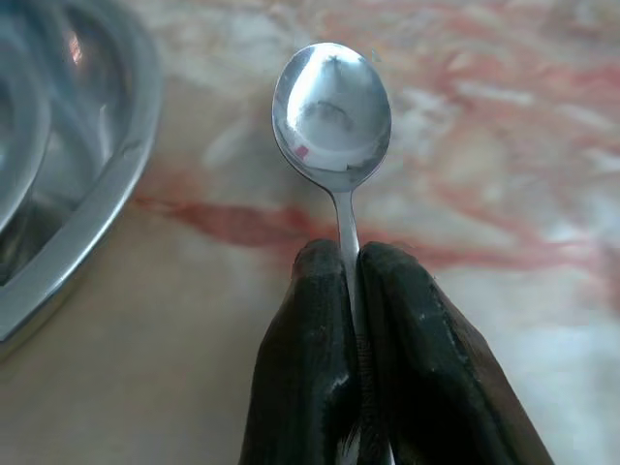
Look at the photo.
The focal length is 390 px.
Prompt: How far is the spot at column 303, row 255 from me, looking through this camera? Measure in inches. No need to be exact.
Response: About 3 in from the camera.

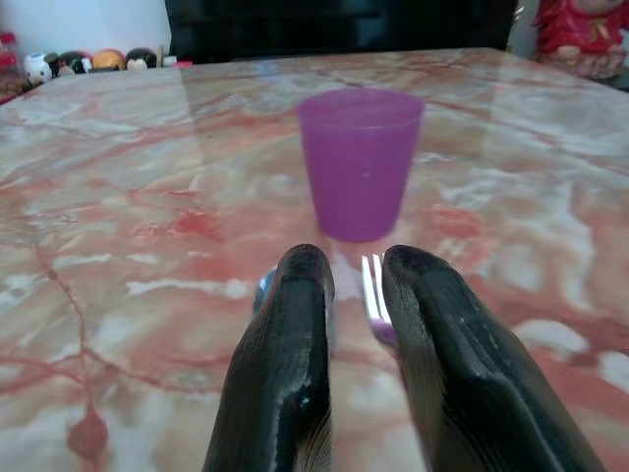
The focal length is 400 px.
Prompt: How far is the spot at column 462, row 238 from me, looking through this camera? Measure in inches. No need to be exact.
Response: About 10 in from the camera.

